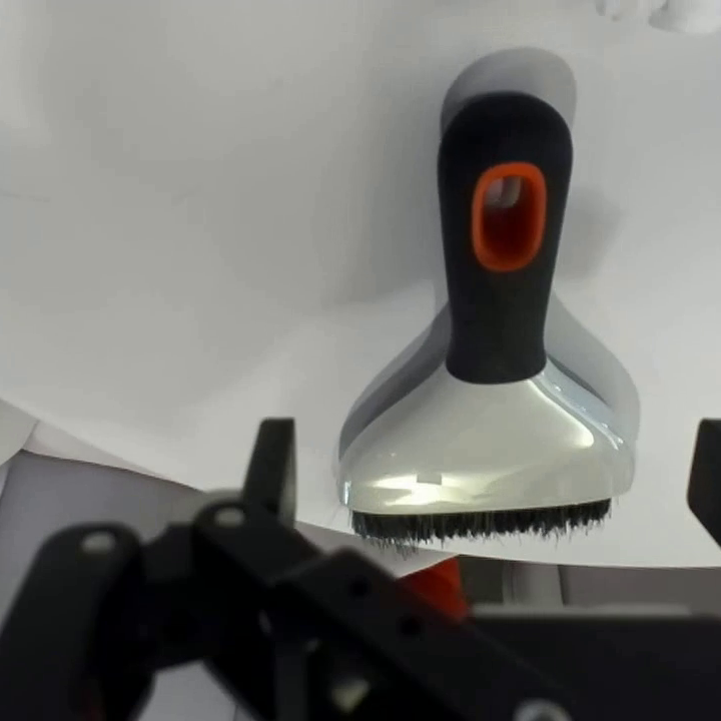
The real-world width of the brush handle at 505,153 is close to 3.4 centimeters.
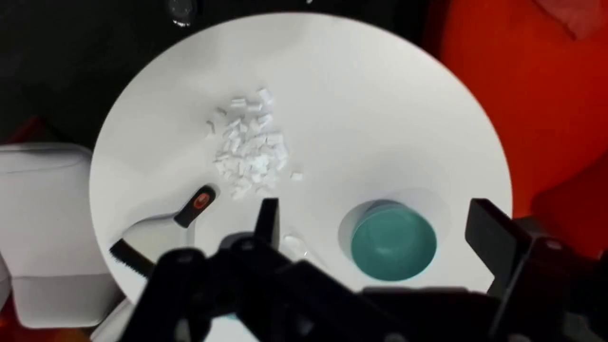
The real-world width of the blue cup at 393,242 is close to 16.9 centimeters.
